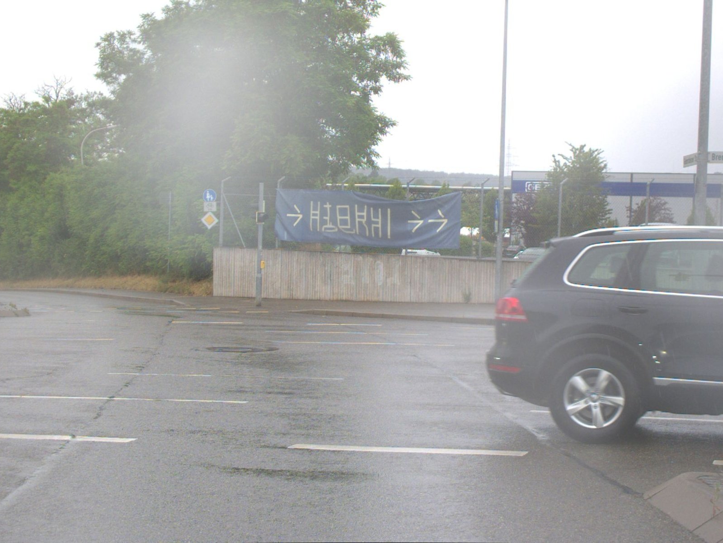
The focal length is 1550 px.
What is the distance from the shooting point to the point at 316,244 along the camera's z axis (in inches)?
1937

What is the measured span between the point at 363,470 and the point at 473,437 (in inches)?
82.3

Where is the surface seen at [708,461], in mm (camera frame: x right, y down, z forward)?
(2550, 1383, 11381)

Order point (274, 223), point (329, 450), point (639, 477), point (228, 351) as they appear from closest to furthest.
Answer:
point (639, 477), point (329, 450), point (228, 351), point (274, 223)

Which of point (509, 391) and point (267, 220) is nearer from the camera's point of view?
point (509, 391)

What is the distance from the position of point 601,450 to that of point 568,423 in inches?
14.5

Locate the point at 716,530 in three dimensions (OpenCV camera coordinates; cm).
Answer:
(187, 135, 813)

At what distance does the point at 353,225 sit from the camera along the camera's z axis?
43.6 metres

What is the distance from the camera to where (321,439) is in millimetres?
12524

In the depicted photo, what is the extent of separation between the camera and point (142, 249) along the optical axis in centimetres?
6536

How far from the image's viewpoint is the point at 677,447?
12.0 meters

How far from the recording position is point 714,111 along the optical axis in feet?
64.6

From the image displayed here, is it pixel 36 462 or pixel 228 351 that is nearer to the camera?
pixel 36 462

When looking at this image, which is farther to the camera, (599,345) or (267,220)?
(267,220)

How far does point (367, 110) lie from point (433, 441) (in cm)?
3943

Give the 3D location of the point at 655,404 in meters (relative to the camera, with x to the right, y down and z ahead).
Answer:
(2.30, 1.03, 12.10)

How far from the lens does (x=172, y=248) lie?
195 feet

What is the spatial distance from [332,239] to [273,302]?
140 inches

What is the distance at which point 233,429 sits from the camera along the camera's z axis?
13.1m

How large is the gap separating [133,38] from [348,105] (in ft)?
45.6

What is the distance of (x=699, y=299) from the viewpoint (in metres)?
12.0

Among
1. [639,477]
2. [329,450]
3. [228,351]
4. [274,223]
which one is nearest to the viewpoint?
[639,477]

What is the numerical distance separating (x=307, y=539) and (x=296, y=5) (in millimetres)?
39499
